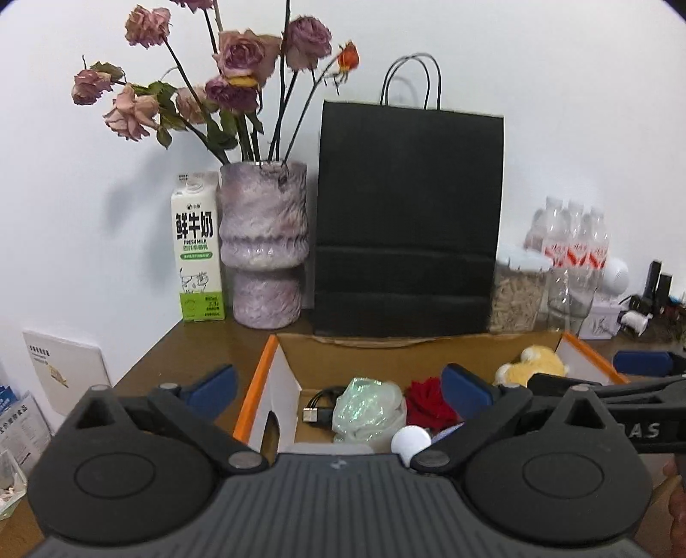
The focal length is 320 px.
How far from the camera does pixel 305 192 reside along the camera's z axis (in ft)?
1.461

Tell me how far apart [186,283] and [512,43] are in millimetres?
725

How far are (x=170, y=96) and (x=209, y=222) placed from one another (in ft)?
0.678

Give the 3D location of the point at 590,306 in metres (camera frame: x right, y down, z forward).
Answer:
(0.427, 0.032, 0.422)

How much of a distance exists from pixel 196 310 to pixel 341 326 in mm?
235

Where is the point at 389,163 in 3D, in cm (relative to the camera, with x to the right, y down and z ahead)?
(6.6, -16.3, 39.7)

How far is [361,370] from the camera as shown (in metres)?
0.315

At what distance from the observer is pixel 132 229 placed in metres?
0.548

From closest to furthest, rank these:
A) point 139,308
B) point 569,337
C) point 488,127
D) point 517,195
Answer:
point 569,337
point 488,127
point 517,195
point 139,308

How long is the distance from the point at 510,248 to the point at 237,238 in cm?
44.1

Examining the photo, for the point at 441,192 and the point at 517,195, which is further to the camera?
the point at 517,195

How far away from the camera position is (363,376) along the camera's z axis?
1.041 feet

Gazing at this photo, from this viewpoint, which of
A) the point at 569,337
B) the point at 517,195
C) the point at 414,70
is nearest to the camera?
the point at 569,337

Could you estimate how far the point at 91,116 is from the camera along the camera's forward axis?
0.469 m

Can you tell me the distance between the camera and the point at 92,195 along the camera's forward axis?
1.726 feet

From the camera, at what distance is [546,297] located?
0.457 metres

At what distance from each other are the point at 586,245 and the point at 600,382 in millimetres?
365

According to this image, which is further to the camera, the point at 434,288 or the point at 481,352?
the point at 434,288

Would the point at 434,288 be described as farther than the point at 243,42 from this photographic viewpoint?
Yes

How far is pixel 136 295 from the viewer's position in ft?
1.944

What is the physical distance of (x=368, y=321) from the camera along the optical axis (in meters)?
0.455

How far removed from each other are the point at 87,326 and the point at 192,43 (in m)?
0.701

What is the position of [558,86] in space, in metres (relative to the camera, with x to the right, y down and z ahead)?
(0.425, -0.392, 0.422)
